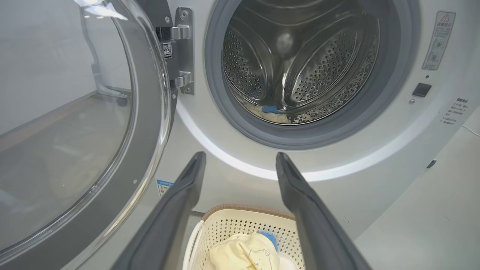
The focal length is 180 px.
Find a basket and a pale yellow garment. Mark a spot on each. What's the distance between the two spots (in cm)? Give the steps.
Basket: at (229, 219), depth ≈ 47.4 cm
Pale yellow garment: at (245, 252), depth ≈ 41.3 cm
Offset in the image plane ≈ 6.5 cm
Depth offset = 47.4 − 41.3 = 6.1 cm
Distance = √(offset in the image plane² + depth offset²) = √(6.5² + 6.1²) = 8.9 cm
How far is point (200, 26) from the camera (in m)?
0.295
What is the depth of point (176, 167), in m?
0.460
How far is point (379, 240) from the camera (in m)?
0.589
